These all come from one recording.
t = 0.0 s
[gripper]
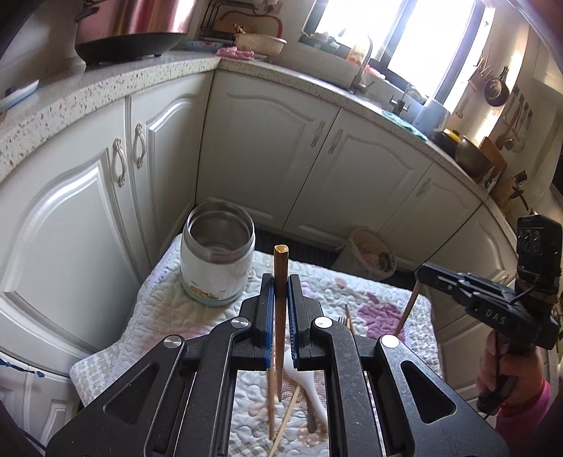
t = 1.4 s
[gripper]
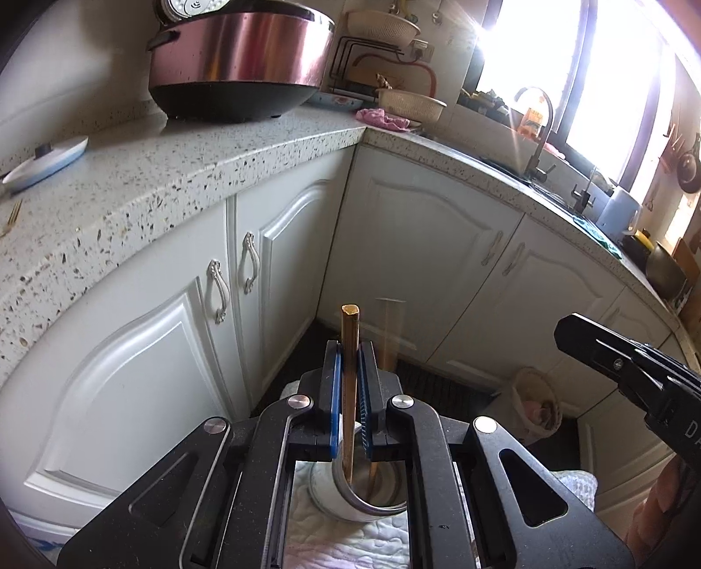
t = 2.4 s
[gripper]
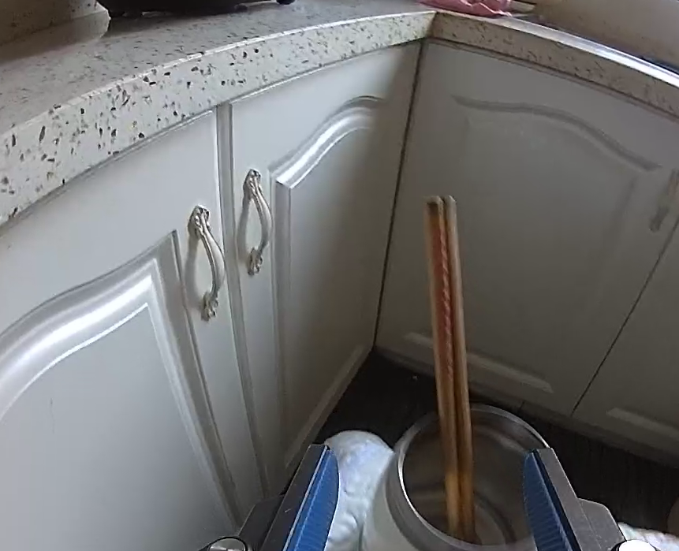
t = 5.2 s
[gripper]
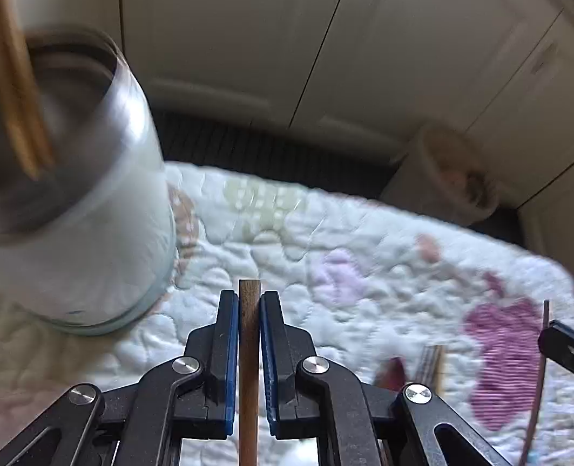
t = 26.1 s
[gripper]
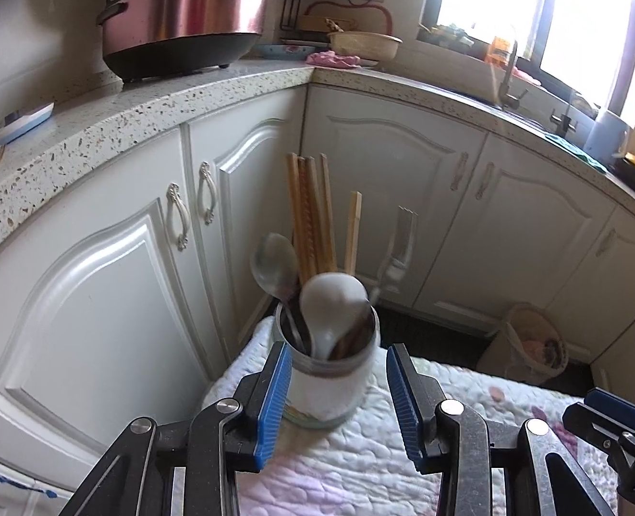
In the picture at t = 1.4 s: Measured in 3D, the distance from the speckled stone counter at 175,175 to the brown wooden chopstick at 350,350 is 190 mm.
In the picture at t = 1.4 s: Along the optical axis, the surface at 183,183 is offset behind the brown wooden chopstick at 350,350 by 60 mm.
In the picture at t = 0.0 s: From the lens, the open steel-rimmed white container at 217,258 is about 227 mm away.
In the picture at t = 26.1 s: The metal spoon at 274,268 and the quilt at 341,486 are 218 mm apart.
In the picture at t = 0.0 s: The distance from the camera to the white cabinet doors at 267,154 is 812 mm.
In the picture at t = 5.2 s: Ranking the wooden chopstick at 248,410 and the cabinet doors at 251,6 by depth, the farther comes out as the cabinet doors.
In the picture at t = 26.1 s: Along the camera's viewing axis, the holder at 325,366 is 203 mm out.
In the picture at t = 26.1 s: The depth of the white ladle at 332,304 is 233 mm.
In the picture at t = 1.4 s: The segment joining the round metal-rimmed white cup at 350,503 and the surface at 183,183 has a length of 280 mm.
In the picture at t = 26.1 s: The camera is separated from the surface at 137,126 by 238 mm.
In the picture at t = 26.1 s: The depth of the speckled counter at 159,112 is 260 mm.
